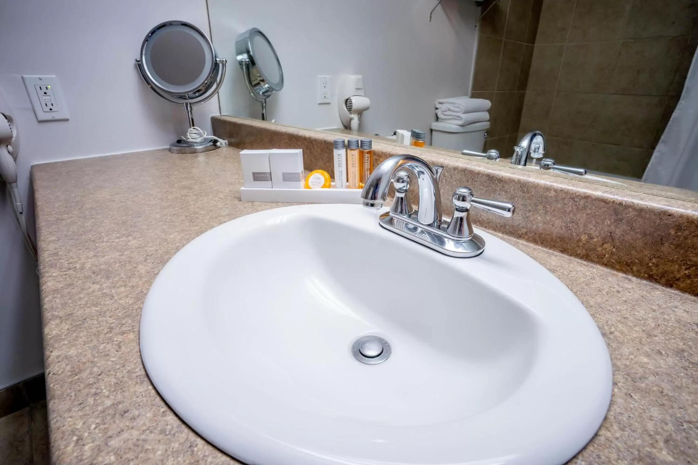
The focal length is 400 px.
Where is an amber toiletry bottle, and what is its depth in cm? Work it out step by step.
Position in the image: (353, 164)
Edge pixels: (352, 139), (354, 188)
Size in pixels = sqrt((354 - 352)**2 + (188 - 139)**2) = 49 px
True size ~ 8.0 cm
Depth = focal length * true size / size in pixels = 400 * 8.0 / 49 = 65.3 cm
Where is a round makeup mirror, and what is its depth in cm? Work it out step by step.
Position in the image: (183, 75)
Edge pixels: (169, 21), (202, 151)
Size in pixels = sqrt((202 - 169)**2 + (151 - 21)**2) = 134 px
True size ~ 32.4 cm
Depth = focal length * true size / size in pixels = 400 * 32.4 / 134 = 96.7 cm
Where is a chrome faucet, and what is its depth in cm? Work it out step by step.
Position in the image: (428, 208)
Edge pixels: (369, 177), (484, 240)
Size in pixels = sqrt((484 - 369)**2 + (240 - 177)**2) = 131 px
True size ~ 16.3 cm
Depth = focal length * true size / size in pixels = 400 * 16.3 / 131 = 49.8 cm
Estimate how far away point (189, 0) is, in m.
0.984
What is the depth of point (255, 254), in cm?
55.9
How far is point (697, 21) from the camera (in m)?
0.476
